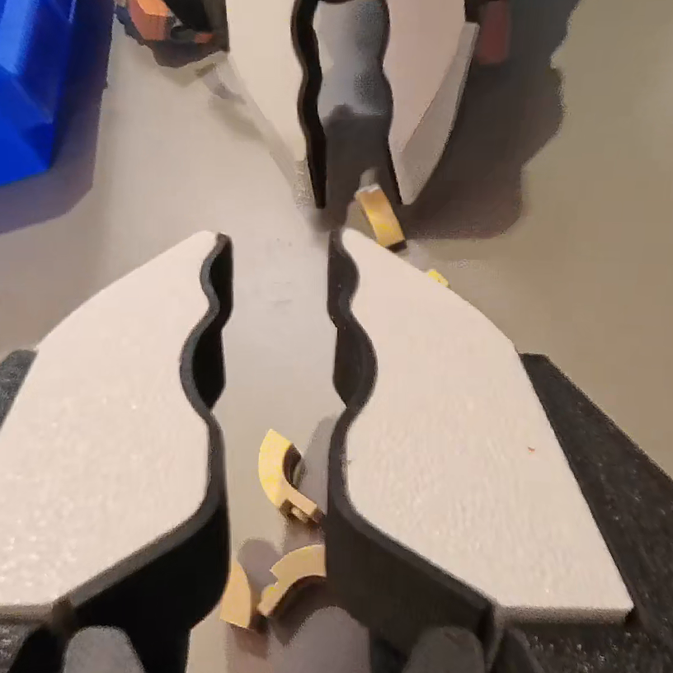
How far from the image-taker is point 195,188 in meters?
0.251

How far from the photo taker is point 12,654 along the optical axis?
0.058 m

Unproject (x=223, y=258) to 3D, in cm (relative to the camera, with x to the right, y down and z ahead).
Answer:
(-2.1, -1.4, 11.6)

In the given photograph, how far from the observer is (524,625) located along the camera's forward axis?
65mm

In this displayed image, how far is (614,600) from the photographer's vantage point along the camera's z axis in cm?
6.7

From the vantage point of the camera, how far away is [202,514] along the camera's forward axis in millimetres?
71

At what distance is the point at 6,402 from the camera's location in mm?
82

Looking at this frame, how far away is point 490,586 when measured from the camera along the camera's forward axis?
67 millimetres

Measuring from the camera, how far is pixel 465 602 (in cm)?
6.6

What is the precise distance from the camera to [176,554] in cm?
6.8
